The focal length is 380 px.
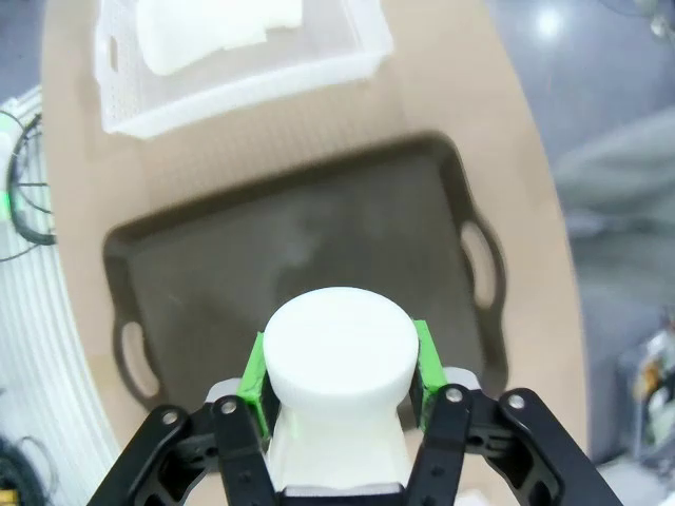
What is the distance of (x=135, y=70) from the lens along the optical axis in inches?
14.44

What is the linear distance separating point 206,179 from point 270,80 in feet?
0.42

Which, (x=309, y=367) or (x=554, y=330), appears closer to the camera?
(x=309, y=367)

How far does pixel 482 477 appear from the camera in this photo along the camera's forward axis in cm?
39.8

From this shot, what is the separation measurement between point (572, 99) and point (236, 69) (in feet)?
5.13

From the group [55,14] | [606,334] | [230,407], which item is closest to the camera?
[230,407]

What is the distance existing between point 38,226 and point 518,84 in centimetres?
75.7

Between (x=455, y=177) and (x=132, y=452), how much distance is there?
1.193 feet

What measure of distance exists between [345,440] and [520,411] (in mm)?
55

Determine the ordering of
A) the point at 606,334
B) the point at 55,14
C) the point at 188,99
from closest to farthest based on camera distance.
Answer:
1. the point at 188,99
2. the point at 55,14
3. the point at 606,334

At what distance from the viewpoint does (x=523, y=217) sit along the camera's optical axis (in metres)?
0.40

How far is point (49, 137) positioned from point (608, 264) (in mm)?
1016

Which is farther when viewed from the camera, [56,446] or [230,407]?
[56,446]

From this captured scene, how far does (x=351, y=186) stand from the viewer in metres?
0.39

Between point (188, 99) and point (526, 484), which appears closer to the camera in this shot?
point (526, 484)

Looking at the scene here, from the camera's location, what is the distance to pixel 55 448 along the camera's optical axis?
0.52 m

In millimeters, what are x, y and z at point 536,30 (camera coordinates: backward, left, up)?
(-1300, -873, 1018)

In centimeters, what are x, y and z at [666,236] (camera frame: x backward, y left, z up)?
(-50.3, -59.0, 4.5)

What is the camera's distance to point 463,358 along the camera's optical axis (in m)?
0.39

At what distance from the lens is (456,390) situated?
0.10m

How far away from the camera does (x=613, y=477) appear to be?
121.1 centimetres

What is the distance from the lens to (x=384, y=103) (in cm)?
38.6

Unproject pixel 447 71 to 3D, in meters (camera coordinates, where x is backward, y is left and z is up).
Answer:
(-0.387, -0.125, 0.217)
